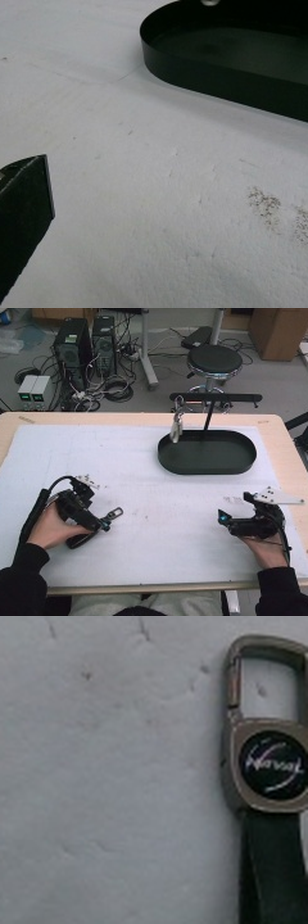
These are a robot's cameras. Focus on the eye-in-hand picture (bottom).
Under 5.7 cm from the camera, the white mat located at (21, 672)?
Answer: Nope
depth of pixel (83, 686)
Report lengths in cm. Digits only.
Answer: 12.2
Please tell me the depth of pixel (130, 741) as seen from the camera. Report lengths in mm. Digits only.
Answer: 120
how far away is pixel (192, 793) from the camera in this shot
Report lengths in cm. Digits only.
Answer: 11.8
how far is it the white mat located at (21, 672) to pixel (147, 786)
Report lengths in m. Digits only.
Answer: 0.037
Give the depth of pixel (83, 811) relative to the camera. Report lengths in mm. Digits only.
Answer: 114
